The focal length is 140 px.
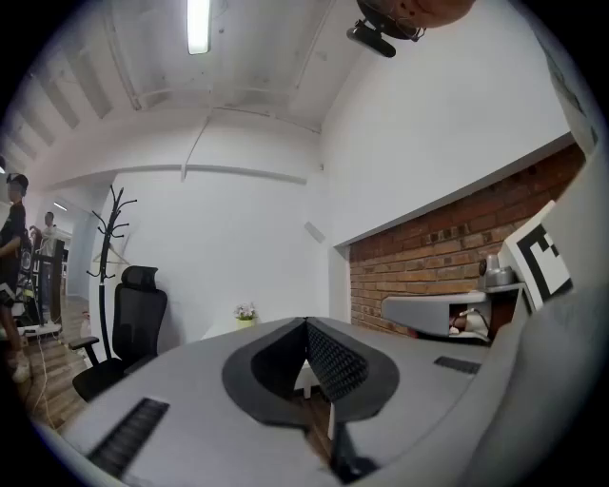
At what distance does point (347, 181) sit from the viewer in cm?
114.0

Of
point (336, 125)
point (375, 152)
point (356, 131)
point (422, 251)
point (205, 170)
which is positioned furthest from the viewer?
point (336, 125)

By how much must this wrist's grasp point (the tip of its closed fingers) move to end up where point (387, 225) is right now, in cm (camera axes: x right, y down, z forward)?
(48.2, -15.9, 68.4)

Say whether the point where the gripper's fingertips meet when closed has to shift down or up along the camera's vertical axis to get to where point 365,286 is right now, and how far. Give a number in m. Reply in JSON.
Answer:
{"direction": "down", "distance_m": 0.285}

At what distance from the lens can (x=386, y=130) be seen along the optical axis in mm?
725

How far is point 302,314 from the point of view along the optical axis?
121.9cm

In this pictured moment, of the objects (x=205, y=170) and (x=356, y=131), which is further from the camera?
(x=205, y=170)

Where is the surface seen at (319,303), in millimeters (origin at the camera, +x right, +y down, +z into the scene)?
(122, 572, 1291)

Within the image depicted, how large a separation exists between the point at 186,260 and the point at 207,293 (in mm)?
344

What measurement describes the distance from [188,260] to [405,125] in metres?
1.83

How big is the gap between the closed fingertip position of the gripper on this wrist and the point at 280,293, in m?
1.19

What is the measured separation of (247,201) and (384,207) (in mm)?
1178

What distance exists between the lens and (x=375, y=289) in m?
0.95

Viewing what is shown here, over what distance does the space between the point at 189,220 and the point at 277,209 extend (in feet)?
2.74

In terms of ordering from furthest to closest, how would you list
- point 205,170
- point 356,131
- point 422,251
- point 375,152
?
1. point 205,170
2. point 356,131
3. point 375,152
4. point 422,251

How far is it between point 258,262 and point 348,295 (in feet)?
2.81

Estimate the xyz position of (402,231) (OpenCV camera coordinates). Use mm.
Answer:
(601, -74, 794)

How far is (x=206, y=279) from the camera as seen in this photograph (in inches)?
40.78

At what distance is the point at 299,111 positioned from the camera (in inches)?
64.04

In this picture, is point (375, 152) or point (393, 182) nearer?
point (393, 182)

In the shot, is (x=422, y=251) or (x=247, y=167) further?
(x=247, y=167)

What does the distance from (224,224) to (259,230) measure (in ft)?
1.07

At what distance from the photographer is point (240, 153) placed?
1.33 meters

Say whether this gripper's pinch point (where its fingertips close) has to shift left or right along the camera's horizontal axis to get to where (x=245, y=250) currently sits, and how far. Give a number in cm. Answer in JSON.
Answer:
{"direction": "left", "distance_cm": 54.3}

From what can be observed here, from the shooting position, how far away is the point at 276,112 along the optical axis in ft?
5.24

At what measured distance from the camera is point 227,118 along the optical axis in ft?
4.56

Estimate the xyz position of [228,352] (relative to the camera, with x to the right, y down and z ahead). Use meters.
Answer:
(-0.038, 0.053, 0.055)
